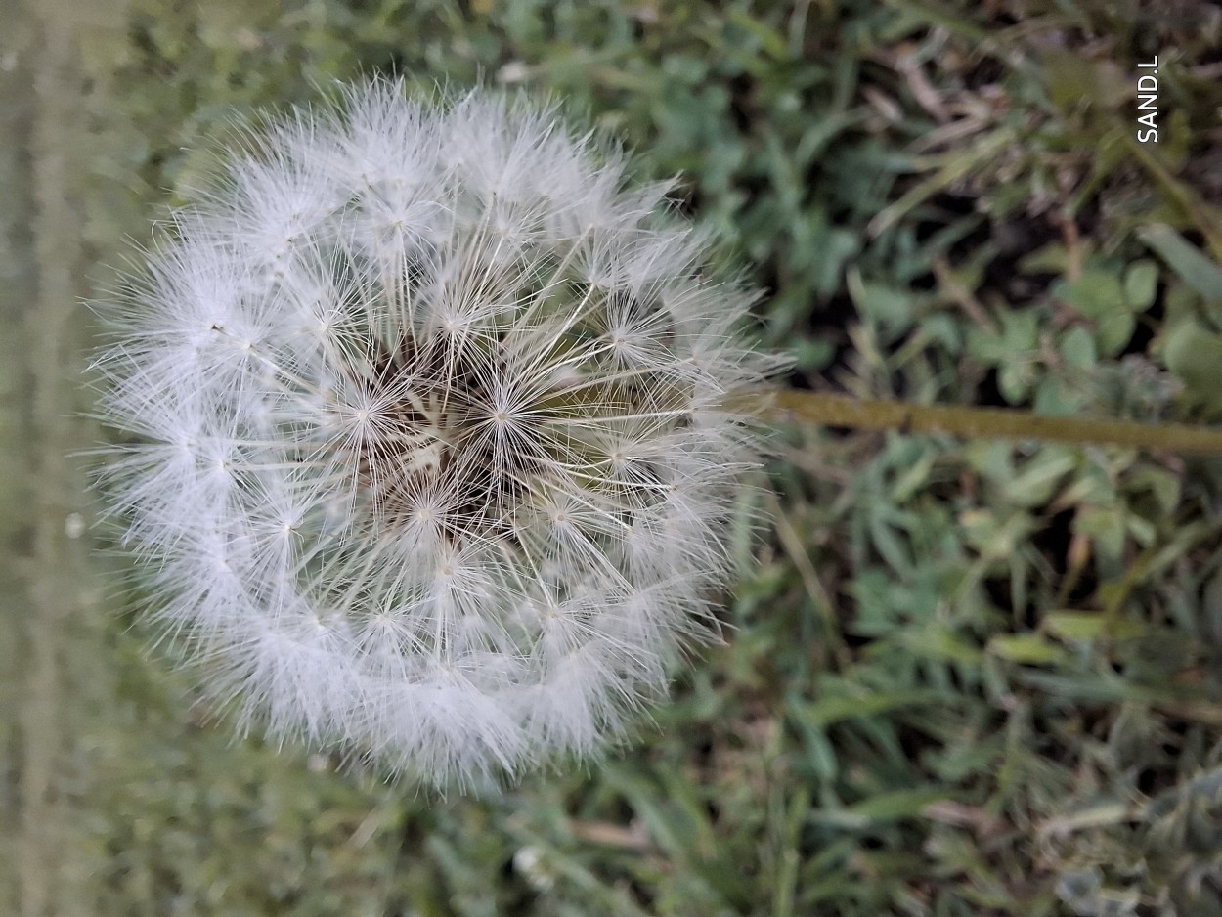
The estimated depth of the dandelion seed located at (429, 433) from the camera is 8cm.
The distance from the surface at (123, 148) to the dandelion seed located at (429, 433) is 5cm.
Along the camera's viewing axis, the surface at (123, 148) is 11cm out.
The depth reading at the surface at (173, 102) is 11cm.
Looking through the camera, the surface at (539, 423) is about 8cm away.
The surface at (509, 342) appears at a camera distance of 8cm.
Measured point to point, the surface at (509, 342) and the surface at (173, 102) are 5cm apart.
